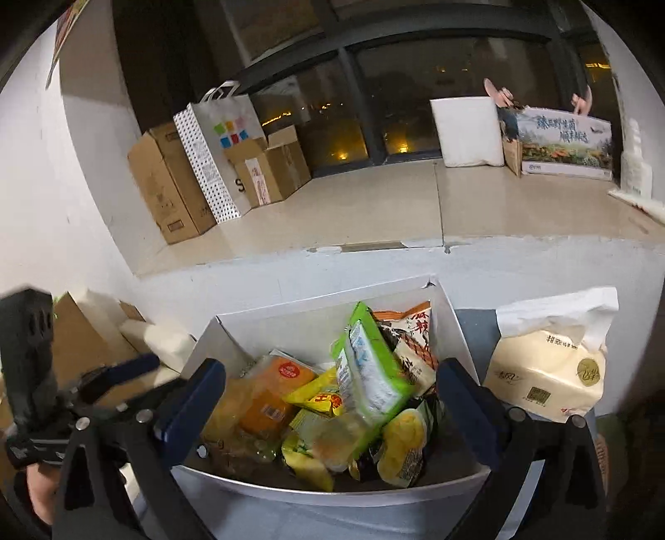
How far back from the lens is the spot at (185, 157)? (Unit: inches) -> 24.4
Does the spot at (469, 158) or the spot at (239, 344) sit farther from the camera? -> spot at (469, 158)
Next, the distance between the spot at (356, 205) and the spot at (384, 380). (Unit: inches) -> 14.8
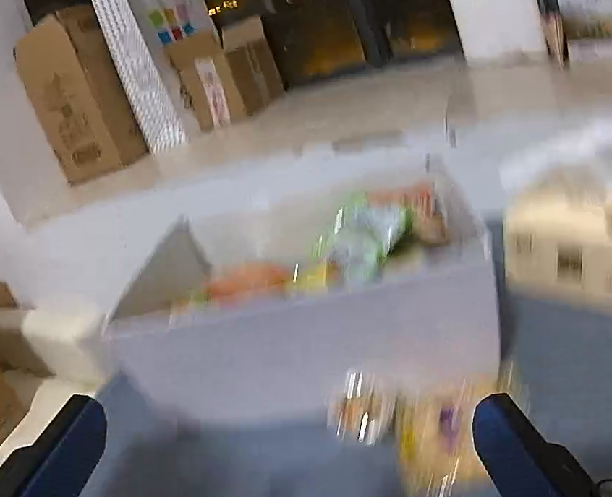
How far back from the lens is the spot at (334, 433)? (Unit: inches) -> 12.2
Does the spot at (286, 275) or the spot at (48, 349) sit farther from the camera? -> spot at (48, 349)
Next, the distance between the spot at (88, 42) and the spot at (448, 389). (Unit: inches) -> 36.5
